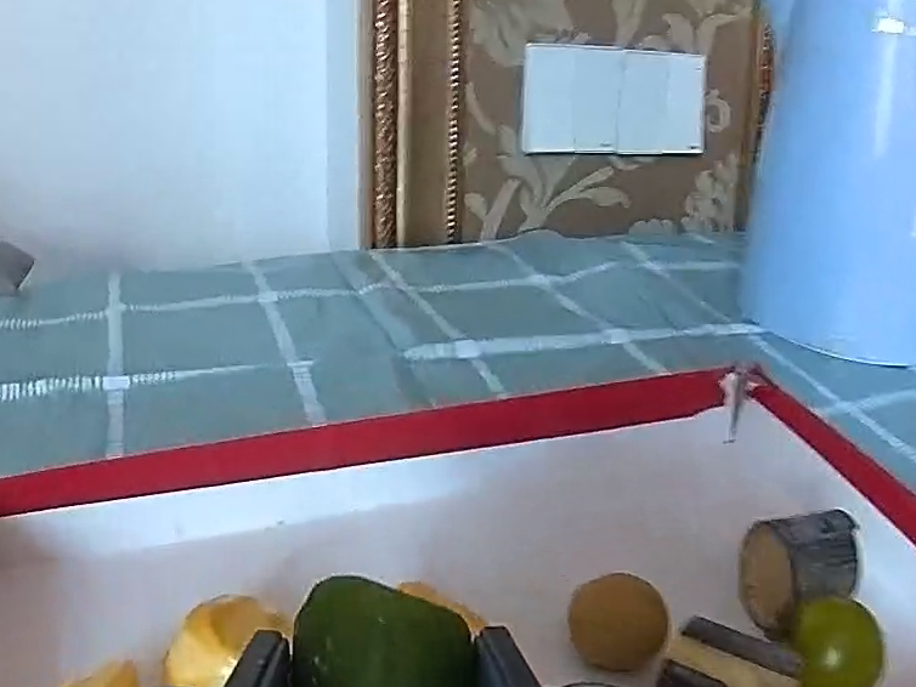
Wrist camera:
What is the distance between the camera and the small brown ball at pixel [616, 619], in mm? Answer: Roughly 258 millimeters
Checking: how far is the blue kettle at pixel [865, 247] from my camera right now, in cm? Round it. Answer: Roughly 47 centimeters
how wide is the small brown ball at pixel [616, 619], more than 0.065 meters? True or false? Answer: False
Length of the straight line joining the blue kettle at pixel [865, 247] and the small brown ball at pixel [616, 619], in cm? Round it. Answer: Roughly 34 centimeters
